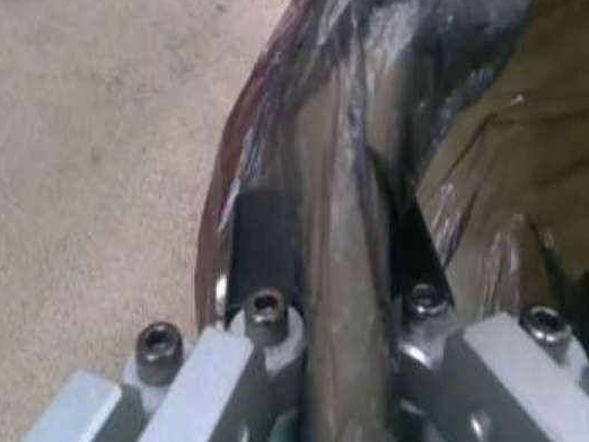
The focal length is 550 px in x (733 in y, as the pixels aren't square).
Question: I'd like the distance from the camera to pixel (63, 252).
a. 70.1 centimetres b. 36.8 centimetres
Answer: b.

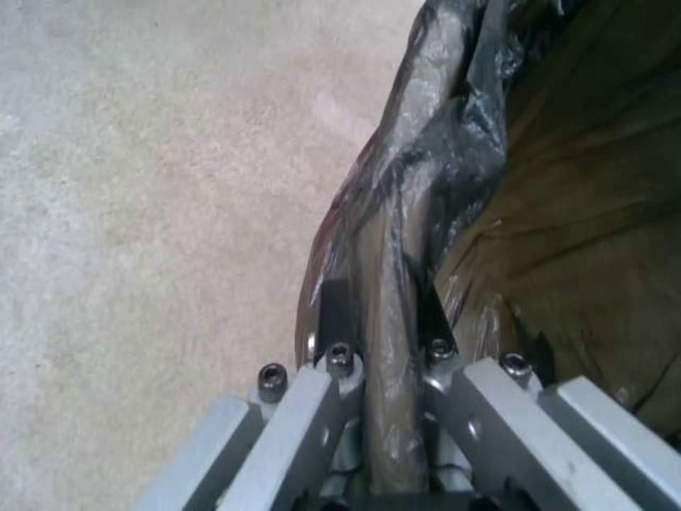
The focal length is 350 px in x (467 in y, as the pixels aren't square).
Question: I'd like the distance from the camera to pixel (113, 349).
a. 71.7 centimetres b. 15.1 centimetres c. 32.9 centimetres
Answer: c.

